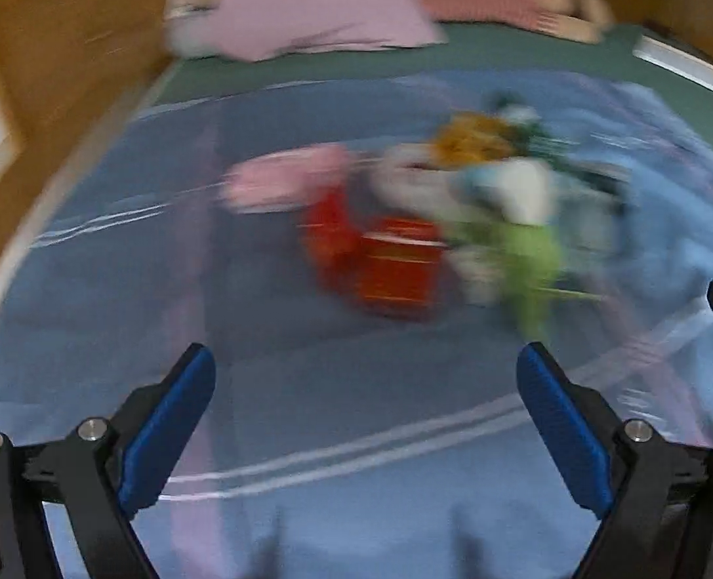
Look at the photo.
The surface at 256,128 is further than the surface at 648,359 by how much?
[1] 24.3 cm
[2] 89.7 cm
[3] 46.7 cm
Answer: 1
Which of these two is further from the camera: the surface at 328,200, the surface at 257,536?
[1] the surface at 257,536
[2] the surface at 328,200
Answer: 2
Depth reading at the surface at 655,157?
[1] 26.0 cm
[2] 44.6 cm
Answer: 2
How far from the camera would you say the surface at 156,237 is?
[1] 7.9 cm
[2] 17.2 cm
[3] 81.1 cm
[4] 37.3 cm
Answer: 4
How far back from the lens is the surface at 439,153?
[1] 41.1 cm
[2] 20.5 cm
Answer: 1
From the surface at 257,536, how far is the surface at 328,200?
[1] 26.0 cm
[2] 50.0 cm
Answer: 1
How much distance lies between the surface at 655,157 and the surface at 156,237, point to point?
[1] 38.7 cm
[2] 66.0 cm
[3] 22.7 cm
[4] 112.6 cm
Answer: 2
